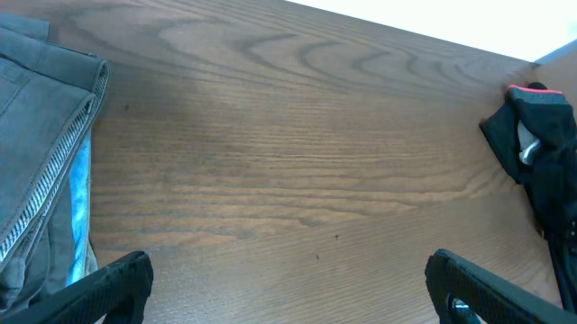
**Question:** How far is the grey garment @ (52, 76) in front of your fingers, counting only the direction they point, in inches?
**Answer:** about 6.5 inches

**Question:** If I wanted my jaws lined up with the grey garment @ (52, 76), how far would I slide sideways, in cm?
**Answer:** left by 19.0 centimetres

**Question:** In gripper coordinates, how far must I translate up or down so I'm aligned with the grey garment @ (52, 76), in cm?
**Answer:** up by 3.2 centimetres

